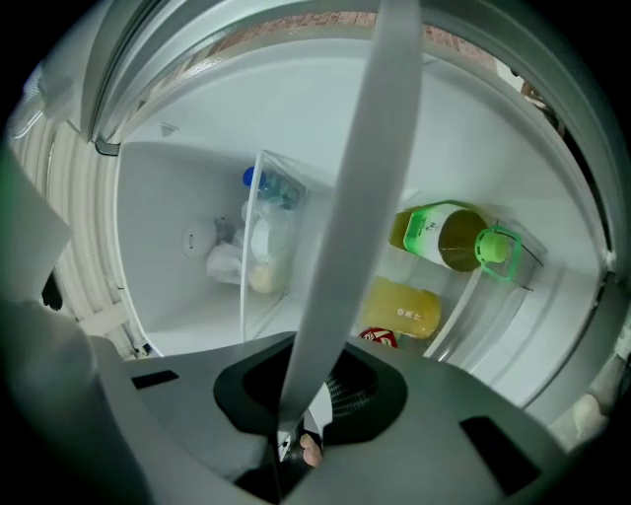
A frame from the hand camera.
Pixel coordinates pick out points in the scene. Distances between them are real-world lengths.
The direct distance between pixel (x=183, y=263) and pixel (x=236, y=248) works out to 14.7 cm.
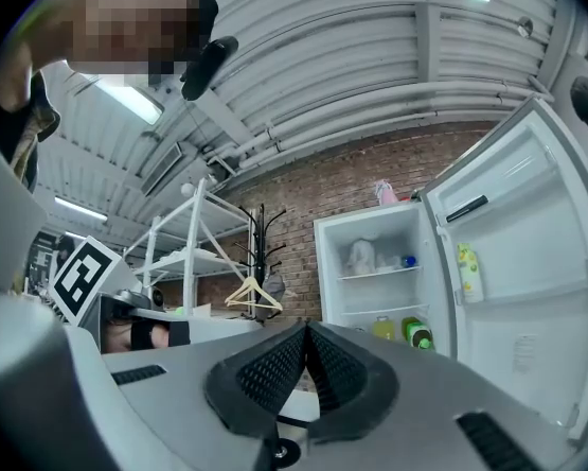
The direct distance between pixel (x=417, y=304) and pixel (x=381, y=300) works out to 21.5 cm.
